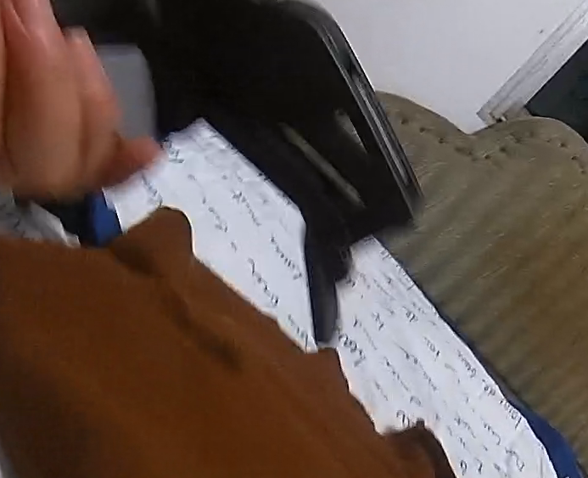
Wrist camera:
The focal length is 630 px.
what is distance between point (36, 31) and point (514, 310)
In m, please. ~1.55 metres
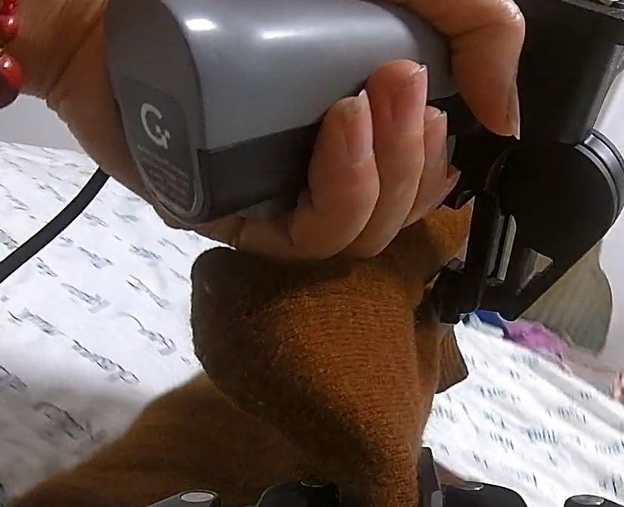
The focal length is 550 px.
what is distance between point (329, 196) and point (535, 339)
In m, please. ~1.27 metres
